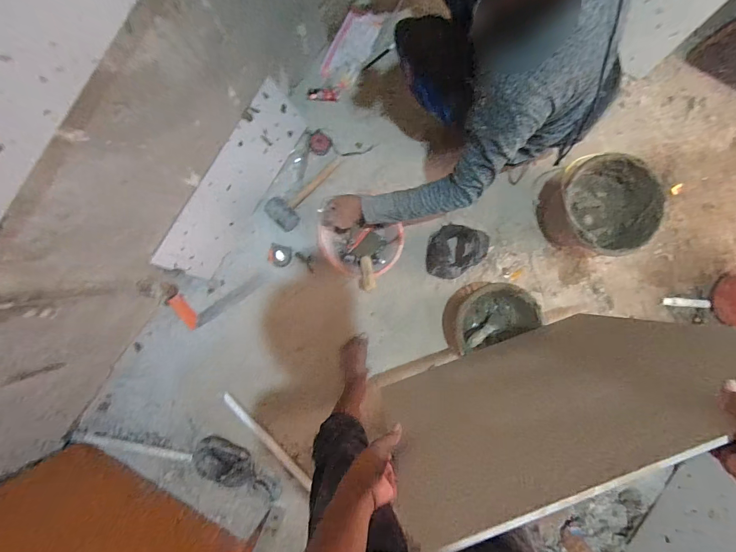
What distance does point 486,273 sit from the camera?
1.12 metres

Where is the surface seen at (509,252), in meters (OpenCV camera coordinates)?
(0.472, -0.079, 1.123)

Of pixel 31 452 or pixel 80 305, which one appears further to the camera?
pixel 31 452

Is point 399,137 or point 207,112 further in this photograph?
point 399,137

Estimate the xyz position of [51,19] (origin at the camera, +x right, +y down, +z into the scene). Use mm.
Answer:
(-385, -313, 409)

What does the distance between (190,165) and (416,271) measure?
711mm

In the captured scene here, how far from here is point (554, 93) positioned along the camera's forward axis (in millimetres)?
555

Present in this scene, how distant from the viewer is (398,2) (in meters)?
1.13

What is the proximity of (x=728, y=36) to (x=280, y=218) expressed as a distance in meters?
1.48

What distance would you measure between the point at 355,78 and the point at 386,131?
207 mm

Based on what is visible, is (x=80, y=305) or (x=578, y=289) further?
(x=578, y=289)

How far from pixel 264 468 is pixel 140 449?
42.6 centimetres

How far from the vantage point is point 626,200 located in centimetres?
99.5

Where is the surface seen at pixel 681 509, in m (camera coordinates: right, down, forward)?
(0.950, 0.708, 1.017)

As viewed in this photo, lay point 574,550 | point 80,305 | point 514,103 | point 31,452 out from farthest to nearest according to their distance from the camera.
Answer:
point 574,550
point 31,452
point 80,305
point 514,103

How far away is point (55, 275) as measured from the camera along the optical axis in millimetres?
665

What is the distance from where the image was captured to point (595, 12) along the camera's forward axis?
484 millimetres

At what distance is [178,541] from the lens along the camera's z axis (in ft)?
3.47

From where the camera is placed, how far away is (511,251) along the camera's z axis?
112.4cm

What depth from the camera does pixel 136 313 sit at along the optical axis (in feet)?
3.29

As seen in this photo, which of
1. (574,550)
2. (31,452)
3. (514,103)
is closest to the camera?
(514,103)

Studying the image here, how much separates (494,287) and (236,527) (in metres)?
1.13

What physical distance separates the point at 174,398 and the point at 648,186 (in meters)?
1.61
